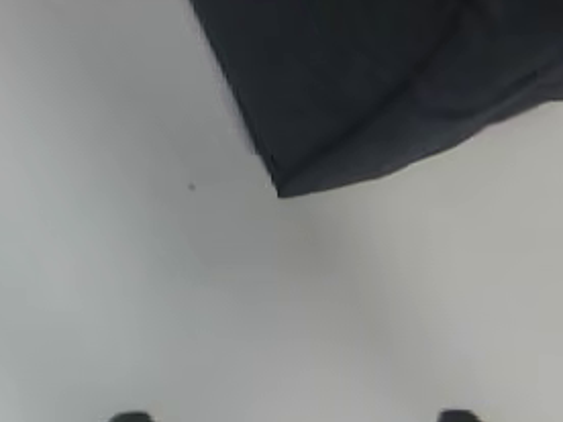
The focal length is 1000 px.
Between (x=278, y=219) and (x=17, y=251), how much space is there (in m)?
0.086

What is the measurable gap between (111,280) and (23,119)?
0.060m

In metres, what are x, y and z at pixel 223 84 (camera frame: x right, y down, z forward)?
(-0.020, -0.043, 0.340)

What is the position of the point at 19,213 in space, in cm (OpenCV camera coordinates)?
(-8.5, 0.1, 32.5)

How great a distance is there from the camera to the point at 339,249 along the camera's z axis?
0.338 metres

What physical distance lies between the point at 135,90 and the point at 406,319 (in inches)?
4.69

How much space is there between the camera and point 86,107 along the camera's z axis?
33.3cm

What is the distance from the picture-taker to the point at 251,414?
1.069 ft

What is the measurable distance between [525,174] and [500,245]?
0.089 feet

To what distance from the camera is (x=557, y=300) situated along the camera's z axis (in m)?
0.346

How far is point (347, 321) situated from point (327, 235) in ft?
0.097

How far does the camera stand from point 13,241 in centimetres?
32.3

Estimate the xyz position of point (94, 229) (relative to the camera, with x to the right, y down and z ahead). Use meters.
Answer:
(-0.061, 0.006, 0.327)

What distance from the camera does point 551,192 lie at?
35.2 cm

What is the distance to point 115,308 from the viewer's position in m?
0.325

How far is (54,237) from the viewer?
0.325m

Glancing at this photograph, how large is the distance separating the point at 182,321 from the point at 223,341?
1.5cm

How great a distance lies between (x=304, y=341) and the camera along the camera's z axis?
1.089 feet
